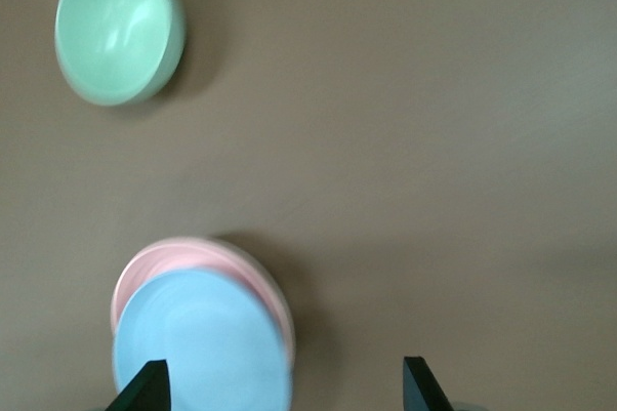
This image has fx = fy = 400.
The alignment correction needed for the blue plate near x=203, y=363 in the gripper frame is 8.7cm left and 9.2cm down.
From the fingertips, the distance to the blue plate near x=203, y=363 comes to 22.6cm.
